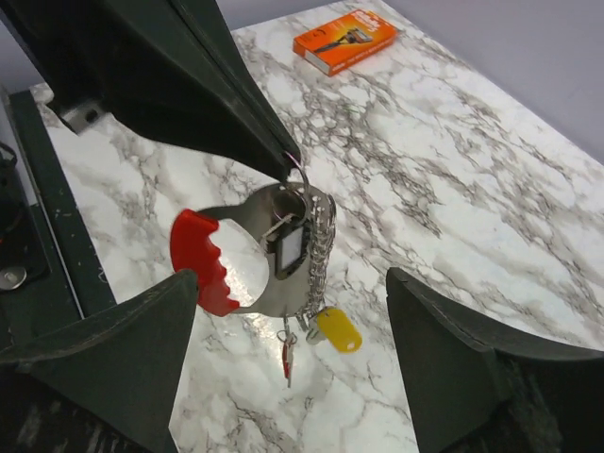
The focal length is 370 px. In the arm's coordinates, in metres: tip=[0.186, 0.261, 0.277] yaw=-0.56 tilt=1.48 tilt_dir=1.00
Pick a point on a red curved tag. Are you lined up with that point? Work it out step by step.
Red curved tag: at (193, 252)
Going straight down, the gripper lands at: (277, 400)
Gap right in the image ≈ -0.044 m
Gap up in the image ≈ 0.023 m
Image right, in the arm's axes = (cos(yaw), sin(yaw)) = (cos(-0.56), sin(-0.56)) = (0.847, -0.531)
Image up, in the arm's axes = (-sin(yaw), cos(yaw)) = (0.531, 0.847)
Move = gap right × image right + gap up × image up = -0.044 × (0.847, -0.531) + 0.023 × (0.531, 0.847) = (-0.025, 0.043) m
Goal = tip + move = (0.186, 0.261) + (-0.025, 0.043) = (0.161, 0.304) m
Distance to move = √((-0.025)² + 0.043²) = 0.050 m
Lined up (within 0.02 m)? 0.050 ≥ 0.02, so no
